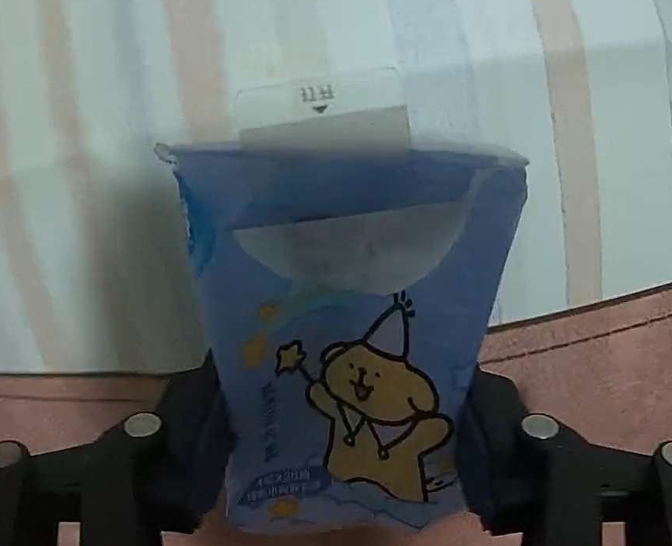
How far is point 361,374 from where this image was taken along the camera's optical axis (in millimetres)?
90

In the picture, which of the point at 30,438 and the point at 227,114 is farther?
the point at 30,438

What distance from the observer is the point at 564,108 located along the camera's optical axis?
102mm

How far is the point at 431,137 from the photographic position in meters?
0.11

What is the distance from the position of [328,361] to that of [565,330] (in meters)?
0.07

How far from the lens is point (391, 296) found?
0.276 feet

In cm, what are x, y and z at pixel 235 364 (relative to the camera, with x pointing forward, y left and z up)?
(9.0, 1.9, -1.8)

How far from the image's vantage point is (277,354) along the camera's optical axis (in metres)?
0.09

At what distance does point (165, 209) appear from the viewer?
119mm

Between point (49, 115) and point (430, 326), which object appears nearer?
point (430, 326)

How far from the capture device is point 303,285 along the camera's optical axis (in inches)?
3.32

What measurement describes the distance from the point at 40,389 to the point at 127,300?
5.9 centimetres

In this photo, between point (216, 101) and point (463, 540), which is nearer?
point (216, 101)

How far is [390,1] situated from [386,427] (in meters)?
0.09

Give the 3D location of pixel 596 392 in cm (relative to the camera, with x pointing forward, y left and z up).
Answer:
(12.5, -7.6, -3.7)

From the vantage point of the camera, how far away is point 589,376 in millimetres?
124

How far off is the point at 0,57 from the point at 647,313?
0.20 metres
